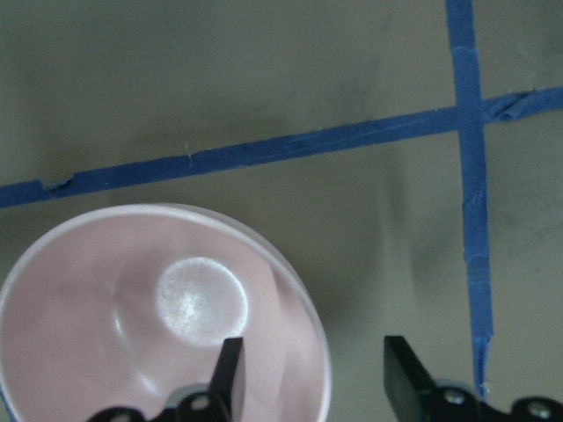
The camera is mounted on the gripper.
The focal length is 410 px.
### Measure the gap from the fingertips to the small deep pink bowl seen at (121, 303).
0.096 m

